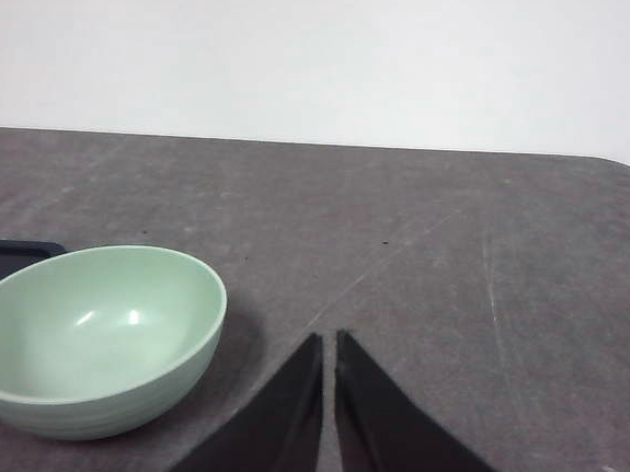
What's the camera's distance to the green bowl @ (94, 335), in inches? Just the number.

13.4

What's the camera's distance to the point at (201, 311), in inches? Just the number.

12.6

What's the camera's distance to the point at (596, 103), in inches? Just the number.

27.1

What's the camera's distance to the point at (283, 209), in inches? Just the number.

20.6

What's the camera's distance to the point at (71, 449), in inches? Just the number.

10.3

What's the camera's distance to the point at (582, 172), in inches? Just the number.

26.6

